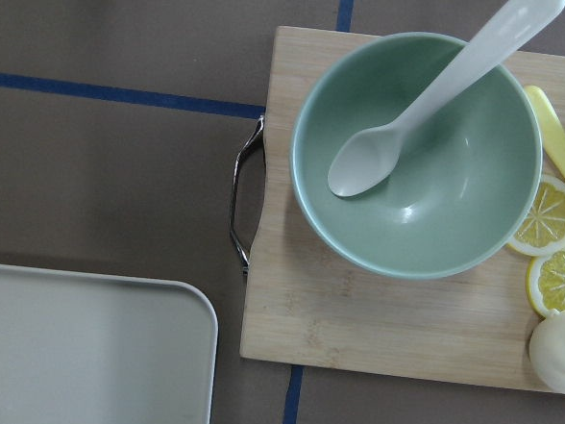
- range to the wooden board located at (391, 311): 31.8 cm
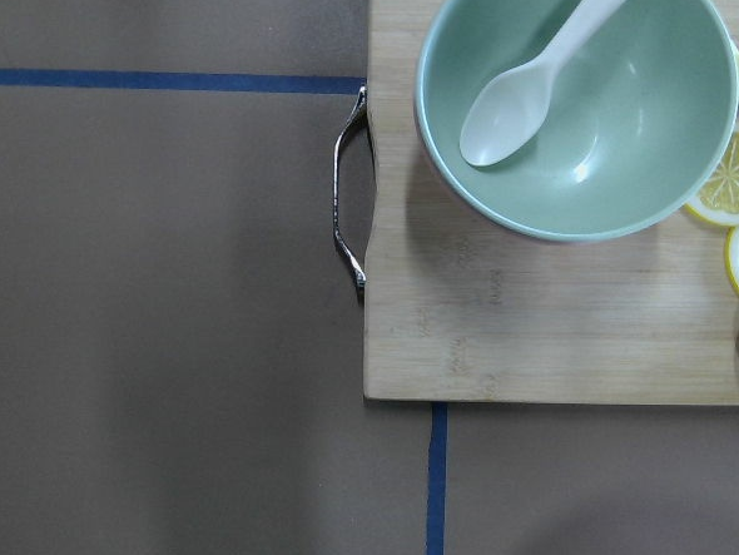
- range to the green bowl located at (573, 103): 30.1 cm
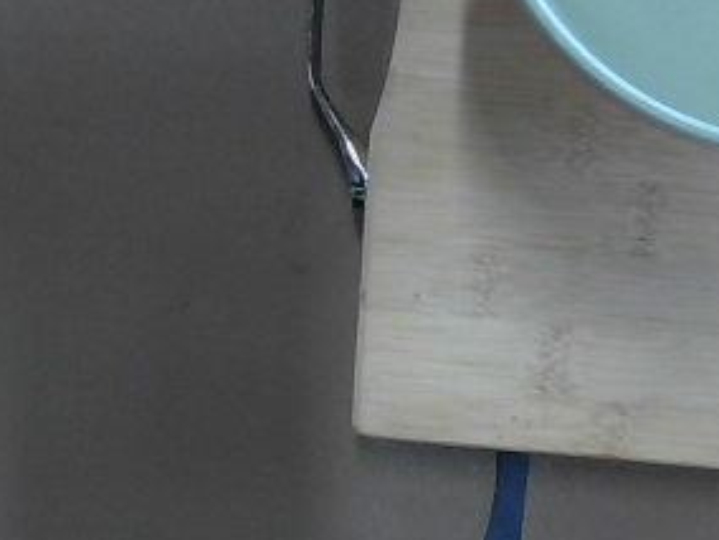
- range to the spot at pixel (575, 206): 29.4 cm
